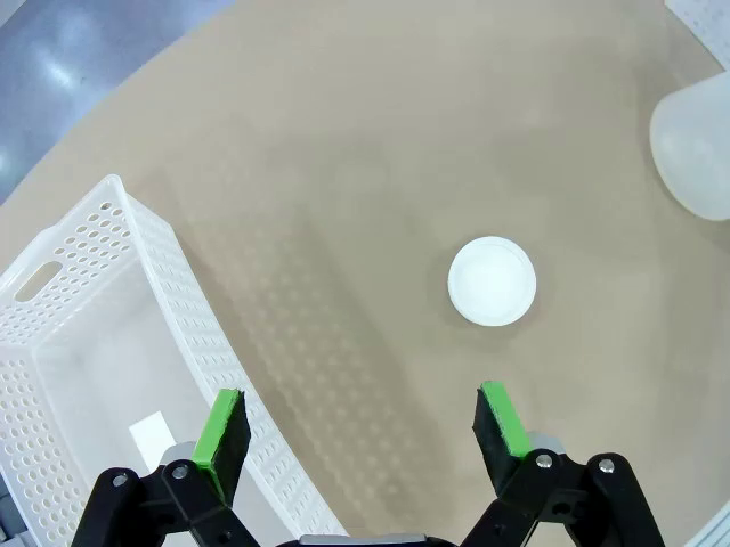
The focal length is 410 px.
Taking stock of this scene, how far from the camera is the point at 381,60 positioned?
272mm

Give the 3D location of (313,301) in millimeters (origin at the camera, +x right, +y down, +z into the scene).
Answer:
(-31, 13, 254)

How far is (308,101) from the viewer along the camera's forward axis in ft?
0.894

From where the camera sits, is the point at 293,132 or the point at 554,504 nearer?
the point at 554,504

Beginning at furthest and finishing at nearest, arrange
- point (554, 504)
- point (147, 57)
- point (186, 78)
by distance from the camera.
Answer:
point (147, 57) → point (186, 78) → point (554, 504)

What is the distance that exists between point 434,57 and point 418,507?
0.308 meters

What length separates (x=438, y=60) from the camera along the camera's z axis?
268 millimetres

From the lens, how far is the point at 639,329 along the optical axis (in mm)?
231

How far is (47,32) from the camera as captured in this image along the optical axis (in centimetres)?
147.7

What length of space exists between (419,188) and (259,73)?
0.502ft

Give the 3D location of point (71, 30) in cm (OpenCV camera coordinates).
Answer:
(-150.1, -128.8, 144.0)

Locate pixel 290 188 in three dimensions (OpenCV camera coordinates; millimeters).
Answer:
(-48, -61, 265)

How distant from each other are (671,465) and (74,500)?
44.7cm

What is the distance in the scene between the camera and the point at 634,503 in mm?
74

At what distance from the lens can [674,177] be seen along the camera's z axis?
229 millimetres

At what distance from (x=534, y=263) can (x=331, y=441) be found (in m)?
0.168

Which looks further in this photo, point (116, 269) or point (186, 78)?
point (186, 78)

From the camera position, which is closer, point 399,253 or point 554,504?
point 554,504

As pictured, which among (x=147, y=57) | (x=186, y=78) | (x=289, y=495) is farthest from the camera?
(x=147, y=57)

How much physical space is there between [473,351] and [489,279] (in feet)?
0.145

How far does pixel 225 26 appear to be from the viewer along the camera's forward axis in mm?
291

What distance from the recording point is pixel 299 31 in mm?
282

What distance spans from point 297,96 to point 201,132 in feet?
0.251
